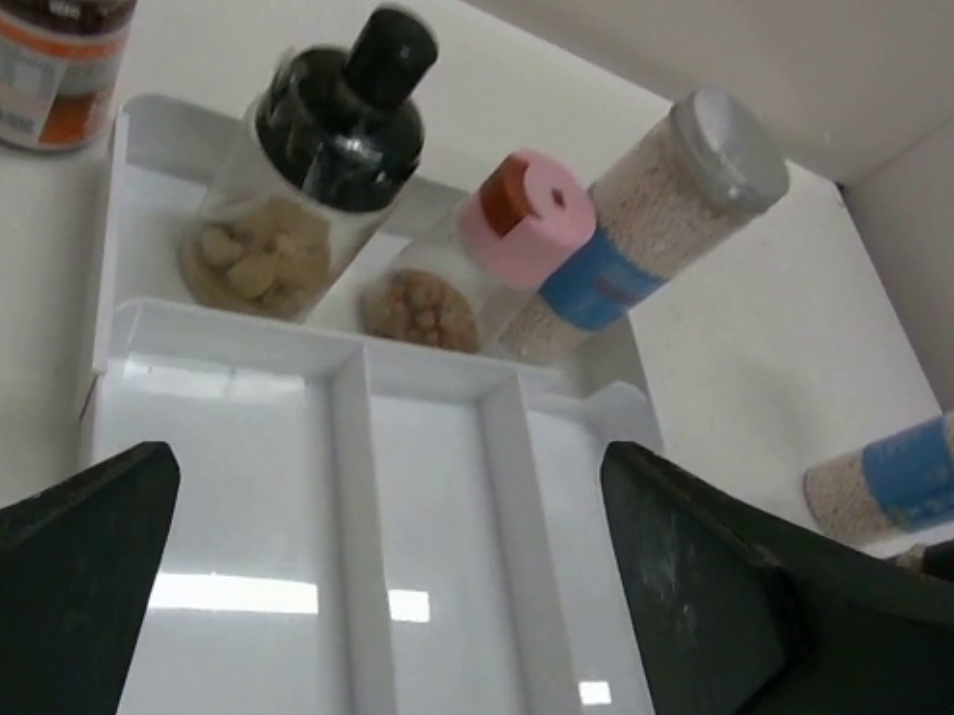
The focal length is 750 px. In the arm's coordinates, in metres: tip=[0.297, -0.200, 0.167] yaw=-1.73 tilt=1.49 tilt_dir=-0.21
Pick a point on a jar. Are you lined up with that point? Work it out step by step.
Jar: at (47, 24)
Spot straight below the gripper: (174, 633)
Error right in the picture ≈ -0.099 m
Error up in the picture ≈ 0.179 m
Picture right, in the arm's axes = (cos(yaw), sin(yaw)) = (cos(-1.73), sin(-1.73)) = (-0.159, -0.987)
Picture up, in the arm's axes = (-sin(yaw), cos(yaw)) = (0.987, -0.159)
Move = error right * picture right + error up * picture up = -0.099 * (-0.159, -0.987) + 0.179 * (0.987, -0.159) = (0.192, 0.069) m
New position = tip + move = (0.297, -0.200) + (0.192, 0.069) = (0.489, -0.131) m
Distance to move = sqrt(0.192^2 + 0.069^2) = 0.204 m
Lined up (within 0.02 m)? 0.204 >= 0.02, so no
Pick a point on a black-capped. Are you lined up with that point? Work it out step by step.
Black-capped: at (326, 155)
Spot straight below the gripper: (174, 633)
Error right in the picture ≈ -0.004 m
Error up in the picture ≈ 0.129 m
Picture right, in the arm's axes = (cos(yaw), sin(yaw)) = (cos(-1.73), sin(-1.73)) = (-0.159, -0.987)
Picture up, in the arm's axes = (-sin(yaw), cos(yaw)) = (0.987, -0.159)
Move = error right * picture right + error up * picture up = -0.004 * (-0.159, -0.987) + 0.129 * (0.987, -0.159) = (0.128, -0.017) m
New position = tip + move = (0.297, -0.200) + (0.128, -0.017) = (0.425, -0.217) m
Distance to move = sqrt(0.128^2 + (-0.017)^2) = 0.129 m
Lined up (within 0.02 m)? 0.129 >= 0.02, so no
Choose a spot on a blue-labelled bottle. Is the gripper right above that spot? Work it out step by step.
Blue-labelled bottle: at (935, 484)
Spot straight below the gripper: (174, 633)
Error right in the picture ≈ 0.390 m
Error up in the picture ≈ 0.116 m
Picture right, in the arm's axes = (cos(yaw), sin(yaw)) = (cos(-1.73), sin(-1.73)) = (-0.159, -0.987)
Picture up, in the arm's axes = (-sin(yaw), cos(yaw)) = (0.987, -0.159)
Move = error right * picture right + error up * picture up = 0.390 * (-0.159, -0.987) + 0.116 * (0.987, -0.159) = (0.052, -0.403) m
New position = tip + move = (0.297, -0.200) + (0.052, -0.403) = (0.349, -0.603) m
Distance to move = sqrt(0.052^2 + (-0.403)^2) = 0.406 m
Lined up (within 0.02 m)? 0.406 >= 0.02, so no
